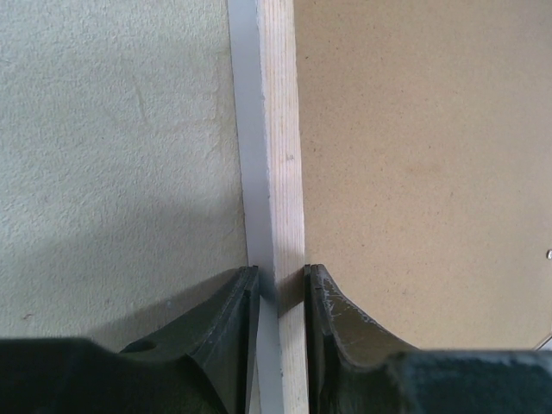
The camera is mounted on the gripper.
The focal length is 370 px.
Checking the spot at pixel (129, 52) against the spot at pixel (281, 239), the one with less depth is the spot at pixel (129, 52).
The depth of the spot at pixel (496, 209) is 25.7 cm.
The depth at the spot at pixel (424, 326) is 22.5 cm.
From where the picture was taken, the spot at pixel (375, 173) is about 18.1 cm away.
